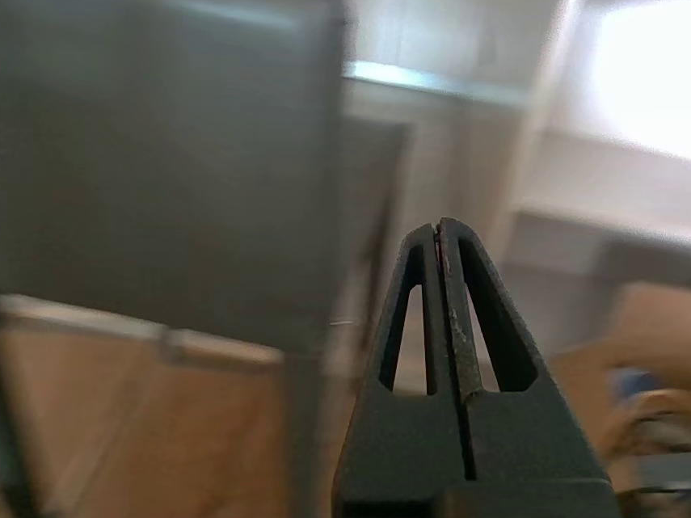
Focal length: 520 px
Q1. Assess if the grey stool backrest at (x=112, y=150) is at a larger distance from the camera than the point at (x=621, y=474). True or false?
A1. False.

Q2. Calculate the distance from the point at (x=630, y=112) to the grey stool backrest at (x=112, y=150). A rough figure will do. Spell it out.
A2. Thirty-eight inches.

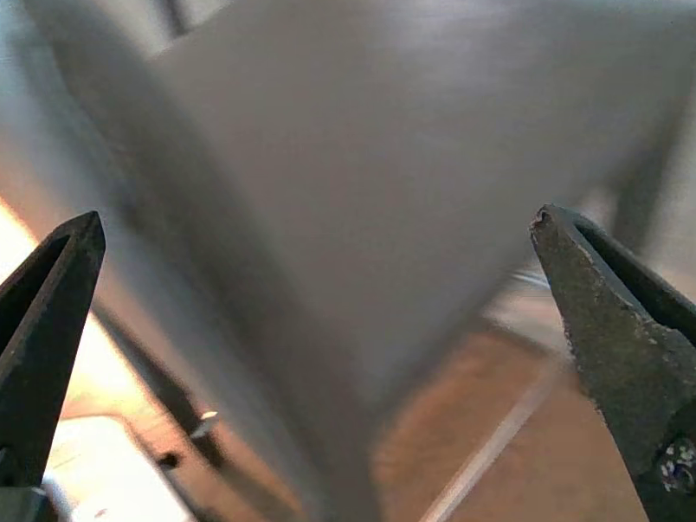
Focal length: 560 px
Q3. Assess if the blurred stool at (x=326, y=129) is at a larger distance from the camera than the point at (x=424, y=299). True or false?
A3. True.

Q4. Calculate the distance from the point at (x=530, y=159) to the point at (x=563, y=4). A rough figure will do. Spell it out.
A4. Six inches.

